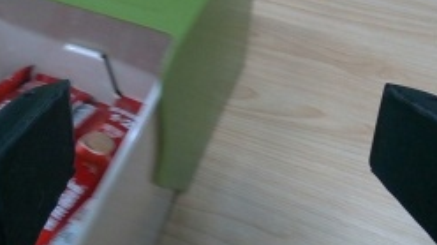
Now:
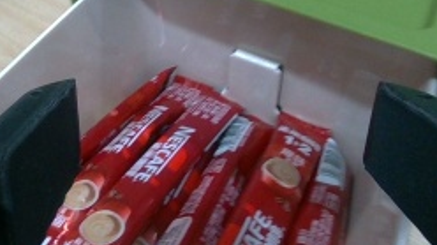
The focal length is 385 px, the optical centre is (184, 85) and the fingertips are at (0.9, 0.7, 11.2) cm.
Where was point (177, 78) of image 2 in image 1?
[37, 76]
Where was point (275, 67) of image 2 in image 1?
[100, 56]
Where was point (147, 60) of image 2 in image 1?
[2, 61]
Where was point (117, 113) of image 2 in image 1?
out of view
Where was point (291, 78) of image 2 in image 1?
[118, 65]
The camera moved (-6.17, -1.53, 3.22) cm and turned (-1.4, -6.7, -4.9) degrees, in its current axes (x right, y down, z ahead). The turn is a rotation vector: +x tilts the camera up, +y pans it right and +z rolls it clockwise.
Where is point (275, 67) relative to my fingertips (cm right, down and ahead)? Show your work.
Match in image 1: (100, 56)
Lens distortion: small
With the camera's turn undone = (100, 56) rotated by (1.4, 6.7, 4.9) degrees = (149, 42)
Shift in x = 149 - 275 = -126 px
Pixels from centre = 149 - 184 = -35 px
Depth = (focal length * move right - pixels from centre * move ahead) / shift = (385 * (-6.17) - (-35) * 3.22) / (-126) = (-2375.45 - (-112.7)) / (-126) = -2262.75 / (-126) = 18.0 cm
Right of the camera = (x - centre x) * depth / focal length = (275 - 184) * 18.0 / 385 = 4.3 cm
Down from the camera = (y - centre y) * depth / focal length = (67 - 85) * 18.0 / 385 = -0.8 cm
From the fingertips = (right, down, depth) - fingertips = (4.3, -0.8, 18.0) - (0.9, 0.7, 11.2) = (3.4, -1.5, 6.8) cm
Between the fingers? no
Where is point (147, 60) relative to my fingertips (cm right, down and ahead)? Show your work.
Match in image 1: (2, 61)
Lens distortion: small
With the camera's turn undone = (2, 61) rotated by (1.4, 6.7, 4.9) degrees = (57, 40)
Shift in x = 57 - 147 = -90 px
Pixels from centre = 57 - 184 = -127 px
Depth = (focal length * move right - pixels from centre * move ahead) / shift = (385 * (-6.17) - (-127) * 3.22) / (-90) = (-2375.45 - (-408.94)) / (-90) = -1966.51 / (-90) = 21.9 cm
Right of the camera = (x - centre x) * depth / focal length = (147 - 184) * 21.9 / 385 = -2.1 cm
Down from the camera = (y - centre y) * depth / focal length = (60 - 85) * 21.9 / 385 = -1.4 cm
From the fingertips = (right, down, depth) - fingertips = (-2.1, -1.4, 21.9) - (0.9, 0.7, 11.2) = (-3.0, -2.1, 10.7) cm
Between the fingers? no
